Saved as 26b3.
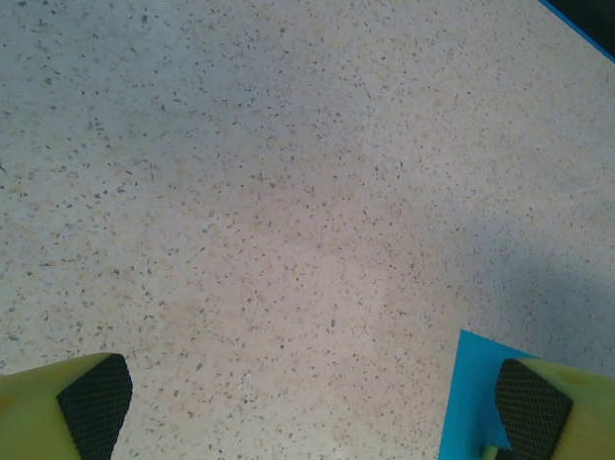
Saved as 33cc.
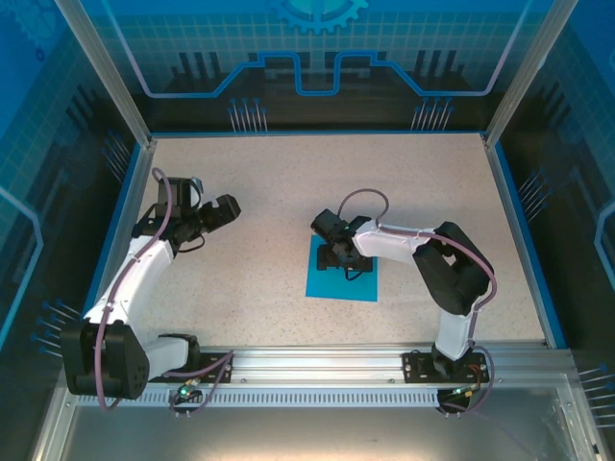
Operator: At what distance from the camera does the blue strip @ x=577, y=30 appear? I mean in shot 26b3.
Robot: 19.6 in or so.
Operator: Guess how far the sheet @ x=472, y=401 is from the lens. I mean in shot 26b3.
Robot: About 12.8 in.
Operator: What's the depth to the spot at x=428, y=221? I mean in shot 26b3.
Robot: Depth: 12.8 in.
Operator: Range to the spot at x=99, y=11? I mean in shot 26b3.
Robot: About 8.9 in.
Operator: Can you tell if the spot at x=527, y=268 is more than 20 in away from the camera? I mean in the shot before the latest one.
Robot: No
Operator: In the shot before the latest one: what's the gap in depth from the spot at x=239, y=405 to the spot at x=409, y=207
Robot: Around 3.2 in, I think.
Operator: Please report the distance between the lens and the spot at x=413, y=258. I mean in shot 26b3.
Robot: Looks like 12.4 in.
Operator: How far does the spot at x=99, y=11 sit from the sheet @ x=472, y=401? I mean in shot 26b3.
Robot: Somewhere around 15.5 in.
